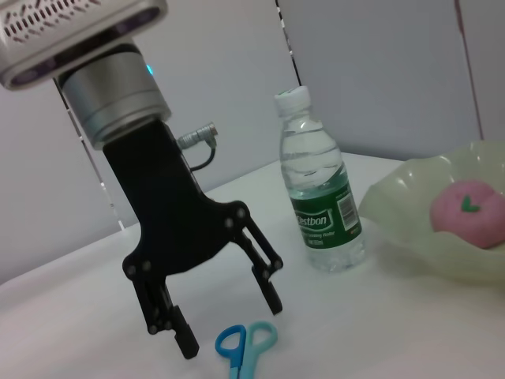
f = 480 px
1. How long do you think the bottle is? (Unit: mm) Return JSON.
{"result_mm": 178}
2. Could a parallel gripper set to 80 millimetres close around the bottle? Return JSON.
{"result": true}
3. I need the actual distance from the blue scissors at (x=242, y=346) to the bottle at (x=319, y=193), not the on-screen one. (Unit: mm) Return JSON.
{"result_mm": 149}
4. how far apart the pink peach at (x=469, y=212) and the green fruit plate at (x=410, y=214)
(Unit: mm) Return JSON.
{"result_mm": 73}
